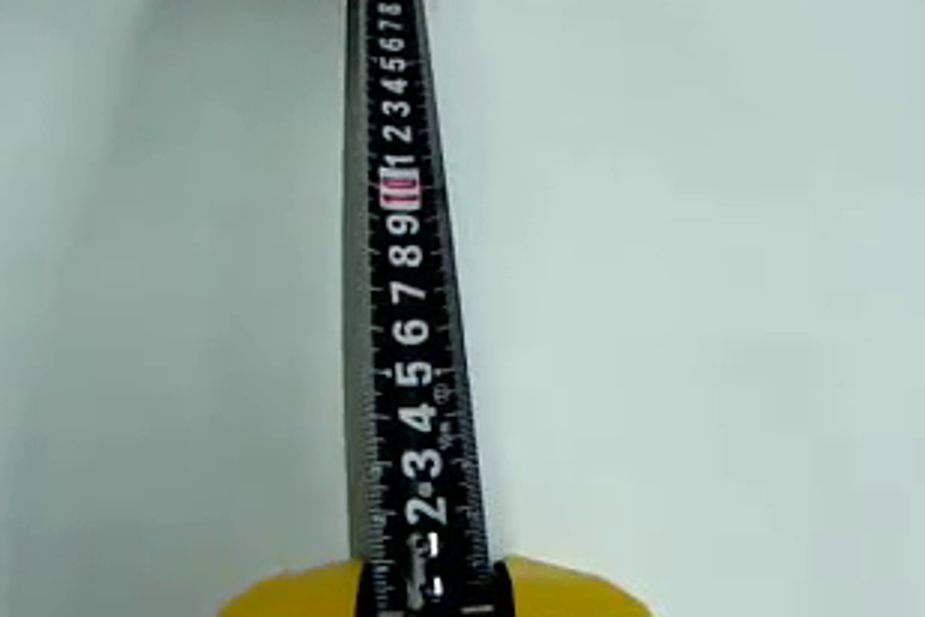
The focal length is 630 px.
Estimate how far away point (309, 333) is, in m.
0.158
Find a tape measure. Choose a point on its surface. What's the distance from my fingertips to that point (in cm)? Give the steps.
Where the fingertips would meet: at (462, 554), depth ≈ 12.5 cm
Tape measure: at (426, 546), depth ≈ 11.4 cm
Forward = object depth − fingertip depth = 11.4 − 12.5 = -1.1 cm
Right of the fingertips ≈ -0.7 cm
Down from the fingertips ≈ -0.7 cm
Distance = √(forward² + right² + down²) = √((-1.1)² + (-0.7)² + (-0.7)²) = 1.5 cm
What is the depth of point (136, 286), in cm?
16.3
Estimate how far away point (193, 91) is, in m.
0.201
